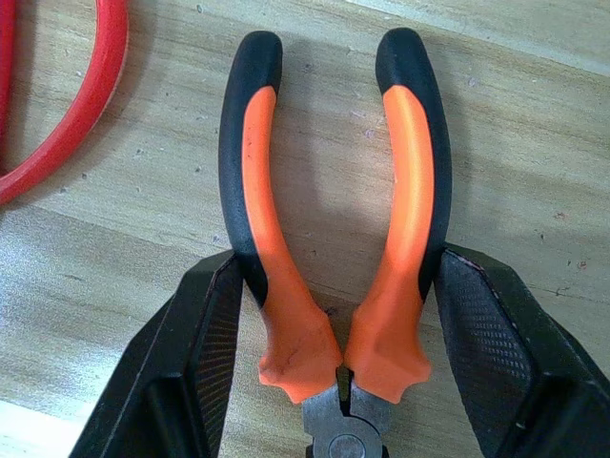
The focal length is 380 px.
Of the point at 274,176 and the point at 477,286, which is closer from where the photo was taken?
the point at 477,286

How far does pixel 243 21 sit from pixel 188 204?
5.6 centimetres

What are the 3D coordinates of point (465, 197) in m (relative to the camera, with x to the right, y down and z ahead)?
(0.048, -0.008, 0.108)

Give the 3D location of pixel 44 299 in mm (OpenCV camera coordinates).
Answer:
(-76, 22, 111)

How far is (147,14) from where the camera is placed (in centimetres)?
10.9

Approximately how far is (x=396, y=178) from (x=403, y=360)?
45 millimetres

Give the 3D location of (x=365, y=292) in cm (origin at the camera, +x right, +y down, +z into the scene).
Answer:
(1.9, 1.9, 10.8)

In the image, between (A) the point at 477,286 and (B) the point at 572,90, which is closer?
(A) the point at 477,286

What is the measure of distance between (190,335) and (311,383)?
41mm

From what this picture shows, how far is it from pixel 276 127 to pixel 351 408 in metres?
0.08

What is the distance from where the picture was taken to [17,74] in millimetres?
108

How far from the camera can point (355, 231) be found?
10.8 centimetres

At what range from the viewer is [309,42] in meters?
0.11

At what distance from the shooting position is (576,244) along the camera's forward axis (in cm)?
10.9

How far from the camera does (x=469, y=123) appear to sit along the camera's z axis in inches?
4.24

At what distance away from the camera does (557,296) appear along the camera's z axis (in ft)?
0.36

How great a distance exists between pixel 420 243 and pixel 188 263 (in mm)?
65

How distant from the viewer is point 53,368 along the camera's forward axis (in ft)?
0.37

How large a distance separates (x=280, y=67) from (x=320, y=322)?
0.217 feet

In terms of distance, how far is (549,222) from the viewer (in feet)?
0.36
